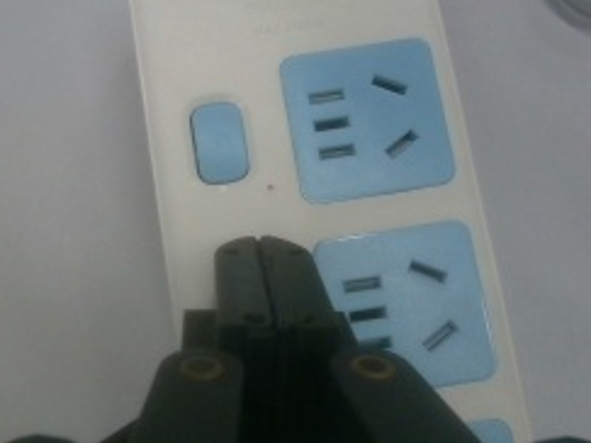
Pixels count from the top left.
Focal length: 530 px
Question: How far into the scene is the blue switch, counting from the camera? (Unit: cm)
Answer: 11.6 centimeters

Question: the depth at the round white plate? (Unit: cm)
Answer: No round white plate visible

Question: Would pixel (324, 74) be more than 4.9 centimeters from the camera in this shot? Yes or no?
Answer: Yes

